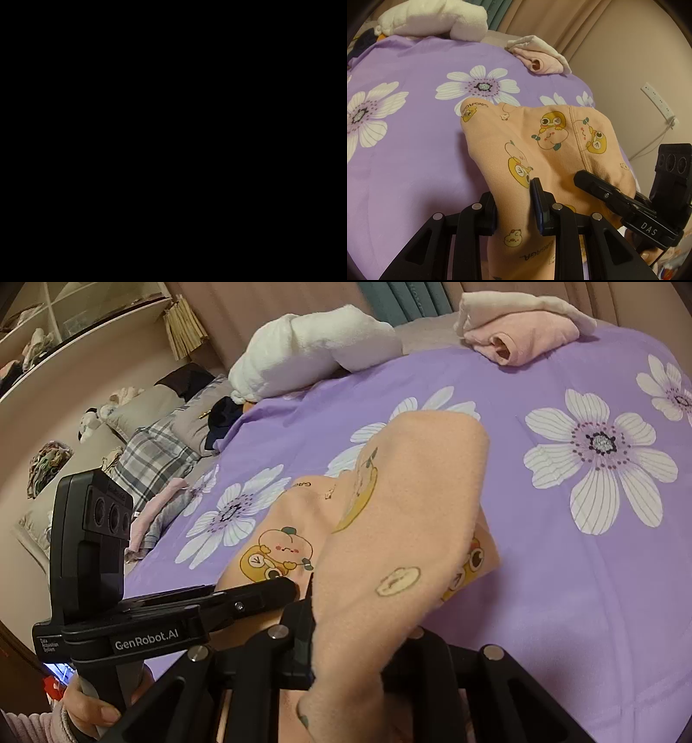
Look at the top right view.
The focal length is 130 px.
Input: Compute the depth of the bed at 411,150 in camera coordinates. Tell me briefly.
Output: Estimated at 5.9 inches.
Input: ok so point 588,56 and the garment at 541,140, which one is further away from the camera in this shot
Answer in a sentence.
Output: My answer is point 588,56.
Input: If I drew a straight line from the garment at 541,140 to the bed at 411,150, how long would it be? Answer in a sentence.
Output: That's roughly 7.3 inches.
